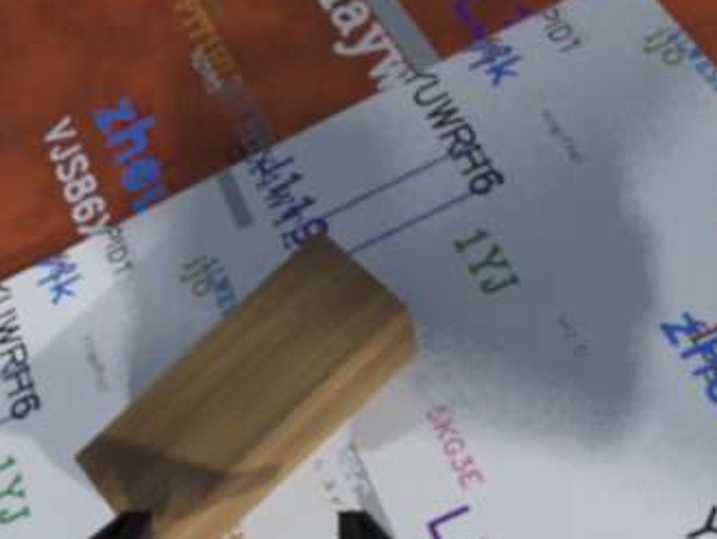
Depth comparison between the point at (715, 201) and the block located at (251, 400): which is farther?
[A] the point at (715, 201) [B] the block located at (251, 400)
A
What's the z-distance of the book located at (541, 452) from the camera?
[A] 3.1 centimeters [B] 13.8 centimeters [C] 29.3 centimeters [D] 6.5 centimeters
B
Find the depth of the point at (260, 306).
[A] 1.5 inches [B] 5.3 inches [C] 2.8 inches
B
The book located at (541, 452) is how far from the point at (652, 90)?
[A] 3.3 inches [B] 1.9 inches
A
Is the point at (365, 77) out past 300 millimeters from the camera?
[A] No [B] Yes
A
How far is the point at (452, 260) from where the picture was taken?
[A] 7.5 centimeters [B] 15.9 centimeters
B
